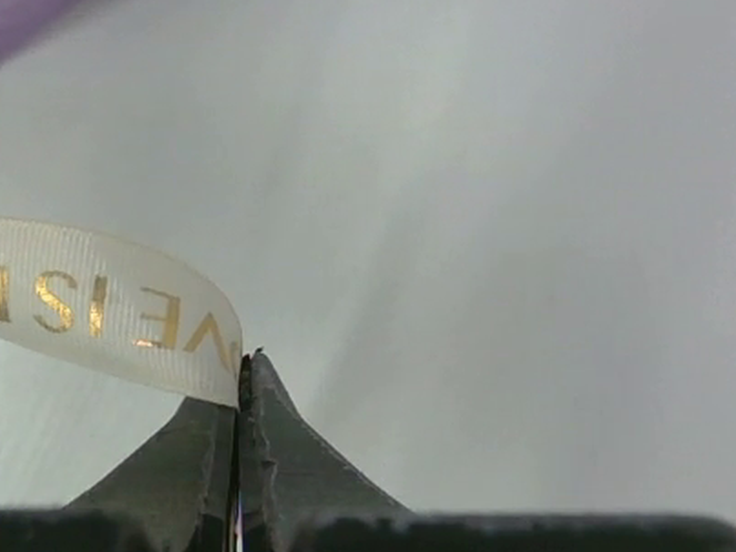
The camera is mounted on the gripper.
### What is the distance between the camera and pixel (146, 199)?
About 24.9 centimetres from the camera.

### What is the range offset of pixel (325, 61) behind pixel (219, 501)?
Approximately 18.3 centimetres.

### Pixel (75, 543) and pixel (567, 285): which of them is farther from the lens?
pixel (567, 285)

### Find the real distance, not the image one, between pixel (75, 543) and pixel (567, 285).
26.2 centimetres or so.

